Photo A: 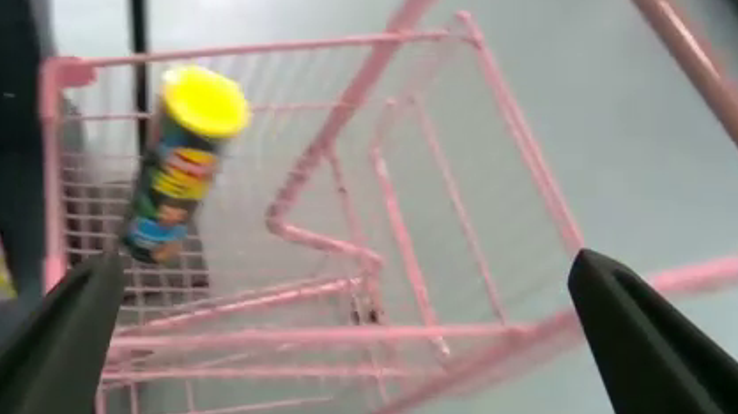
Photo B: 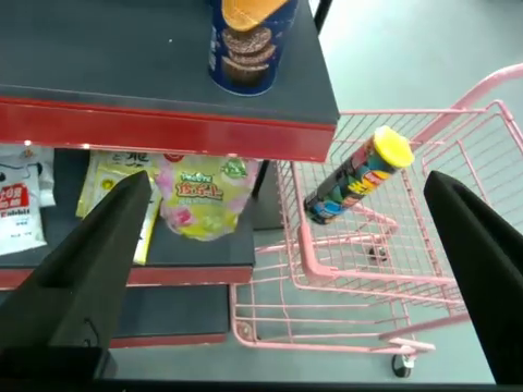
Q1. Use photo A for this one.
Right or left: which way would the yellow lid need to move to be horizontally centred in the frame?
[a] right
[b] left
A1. [a] right

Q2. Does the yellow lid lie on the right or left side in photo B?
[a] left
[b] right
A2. [b] right

